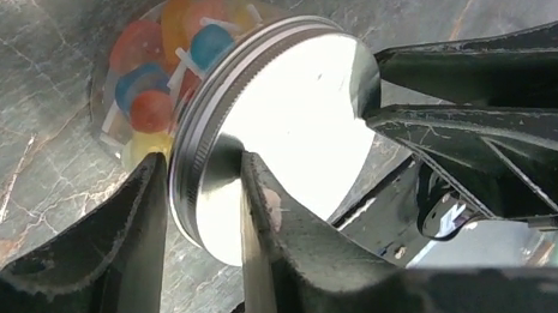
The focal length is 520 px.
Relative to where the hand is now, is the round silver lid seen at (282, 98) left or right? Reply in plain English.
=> Right, that's it.
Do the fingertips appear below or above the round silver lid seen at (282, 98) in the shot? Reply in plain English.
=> The fingertips appear below the round silver lid seen at (282, 98) in the shot.
